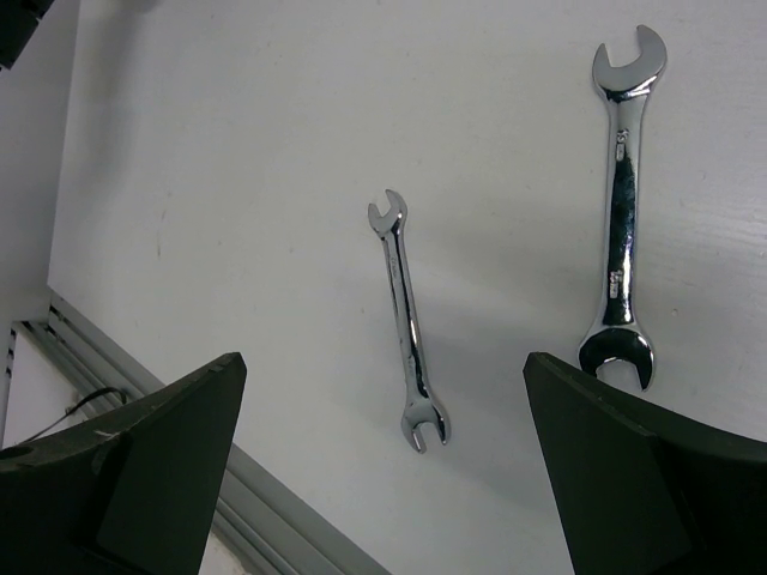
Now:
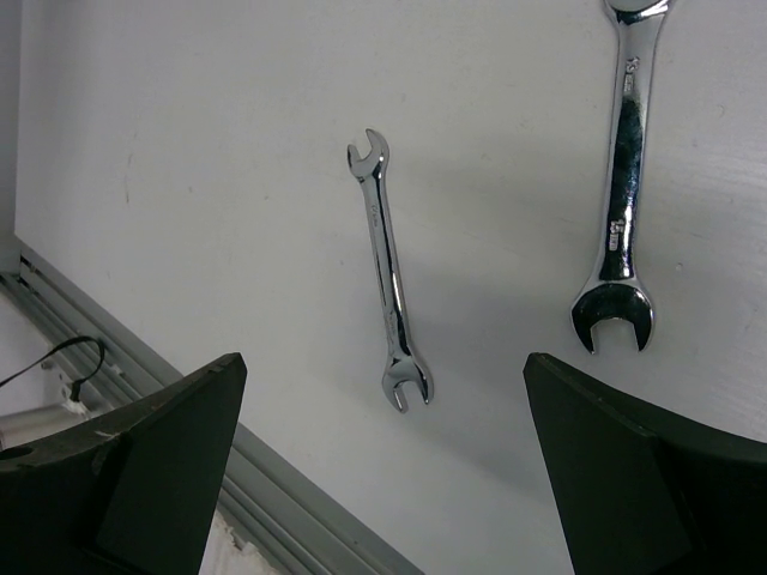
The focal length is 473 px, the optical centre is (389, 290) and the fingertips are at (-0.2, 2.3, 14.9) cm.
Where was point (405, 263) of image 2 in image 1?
[422, 311]
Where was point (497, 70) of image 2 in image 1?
[503, 138]
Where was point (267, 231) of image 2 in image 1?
[292, 281]
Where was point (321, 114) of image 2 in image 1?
[344, 176]
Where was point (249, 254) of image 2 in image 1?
[273, 302]
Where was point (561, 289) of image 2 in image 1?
[567, 332]
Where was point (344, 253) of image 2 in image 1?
[365, 302]
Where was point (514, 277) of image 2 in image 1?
[524, 322]
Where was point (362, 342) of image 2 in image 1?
[381, 385]
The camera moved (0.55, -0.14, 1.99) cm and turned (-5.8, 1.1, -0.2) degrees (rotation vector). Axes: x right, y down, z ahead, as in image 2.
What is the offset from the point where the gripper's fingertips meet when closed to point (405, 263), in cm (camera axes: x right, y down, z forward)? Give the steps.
Same point in image 1: (422, 311)
Lens distortion: small
Corrected for the turn = (422, 311) rotated by (5.8, -1.1, 0.2) degrees = (413, 263)
Disparity in x = 413 - 405 = 8 px, too small to triangulate
Estimated depth ≈ 24.9 cm
Right of the camera = (x - centre x) × depth / focal length = (405 - 389) × 24.9 / 473 = 0.8 cm
Down from the camera = (y - centre y) × depth / focal length = (263 - 290) × 24.9 / 473 = -1.4 cm
Offset = (right, down, depth) - fingertips = (0.8, -1.4, 24.9) - (-0.2, 2.3, 14.9) = (1.0, -3.7, 10.0) cm
Between the fingers? no
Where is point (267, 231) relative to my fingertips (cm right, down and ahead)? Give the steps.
Same point in image 1: (292, 281)
Lens distortion: small
Corrected for the turn = (292, 281) rotated by (5.8, -1.1, 0.2) degrees = (282, 232)
Disparity in x = 282 - 267 = 15 px
Pixels from centre = 282 - 389 = -107 px
Depth = (focal length × move right - pixels from centre × move ahead) / disparity = (473 × 0.55 - (-107) × 1.99) / 15 = (260.15 - (-212.93)) / 15 = 473.08 / 15 = 31.5 cm
Right of the camera = (x - centre x) × depth / focal length = (267 - 389) × 31.5 / 473 = -8.1 cm
Down from the camera = (y - centre y) × depth / focal length = (231 - 290) × 31.5 / 473 = -3.9 cm
Offset = (right, down, depth) - fingertips = (-8.1, -3.9, 31.5) - (-0.2, 2.3, 14.9) = (-7.9, -6.2, 16.6) cm
Between the fingers? no
